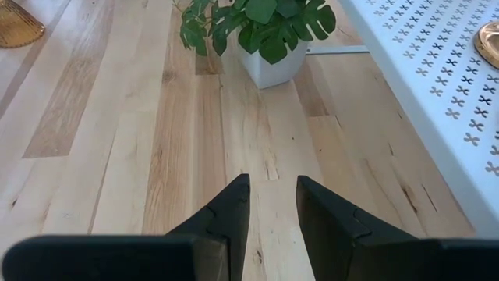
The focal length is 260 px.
1. Suppose the planner flips the frame vertically. Which side, left or right, holds the white perforated platform located at (416, 32)?
Right.
2. Scanning the gripper left-to-right across the camera view, does it line up with the white perforated platform located at (416, 32) before or after crossing where it is now?
After.
